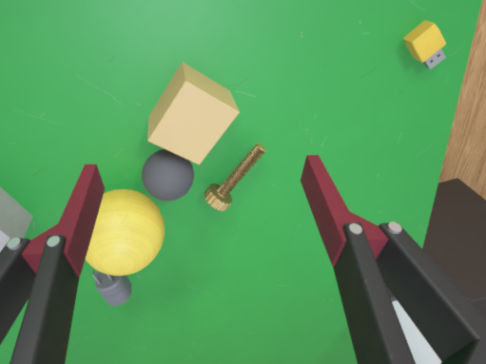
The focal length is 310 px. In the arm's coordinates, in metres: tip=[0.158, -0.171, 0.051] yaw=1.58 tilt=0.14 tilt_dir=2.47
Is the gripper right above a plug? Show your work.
Plug: at (426, 44)
Where the gripper would land: (193, 127)
Gap right in the picture ~ 0.162 m
Gap up in the picture ~ 0.036 m
Picture right, in the arm's axes = (cos(yaw), sin(yaw)) = (cos(1.58), sin(1.58)) = (-0.009, 1.000)
Picture up, in the arm's axes = (-sin(yaw), cos(yaw)) = (-1.000, -0.009)
Move = gap right * picture right + gap up * picture up = 0.162 * (-0.009, 1.000) + 0.036 * (-1.000, -0.009) = (-0.037, 0.162) m
New position = tip + move = (0.158, -0.171) + (-0.037, 0.162) = (0.121, -0.009) m
Distance to move = sqrt((-0.037)**2 + 0.162**2) = 0.166 m
Lined up (within 0.02 m)? 0.166 >= 0.02, so no
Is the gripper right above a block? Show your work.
Block: at (191, 115)
Where the gripper would land: (193, 127)
Gap right in the picture ~ -0.001 m
Gap up in the picture ~ 0.009 m
Picture right, in the arm's axes = (cos(yaw), sin(yaw)) = (cos(1.58), sin(1.58)) = (-0.009, 1.000)
Picture up, in the arm's axes = (-sin(yaw), cos(yaw)) = (-1.000, -0.009)
Move = gap right * picture right + gap up * picture up = -0.001 * (-0.009, 1.000) + 0.009 * (-1.000, -0.009) = (-0.009, -0.001) m
New position = tip + move = (0.158, -0.171) + (-0.009, -0.001) = (0.149, -0.172) m
Distance to move = sqrt((-0.009)**2 + (-0.001)**2) = 0.009 m
Lined up (within 0.02 m)? 0.009 < 0.02, so yes
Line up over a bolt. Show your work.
Bolt: at (222, 193)
Where the gripper would land: (193, 127)
Gap right in the picture ~ 0.022 m
Gap up in the picture ~ -0.076 m
Picture right, in the arm's axes = (cos(yaw), sin(yaw)) = (cos(1.58), sin(1.58)) = (-0.009, 1.000)
Picture up, in the arm's axes = (-sin(yaw), cos(yaw)) = (-1.000, -0.009)
Move = gap right * picture right + gap up * picture up = 0.022 * (-0.009, 1.000) + (-0.076) * (-1.000, -0.009) = (0.076, 0.023) m
New position = tip + move = (0.158, -0.171) + (0.076, 0.023) = (0.234, -0.148) m
Distance to move = sqrt(0.076**2 + 0.023**2) = 0.079 m
Lined up before moving (within 0.02 m)? 0.079 >= 0.02, so no
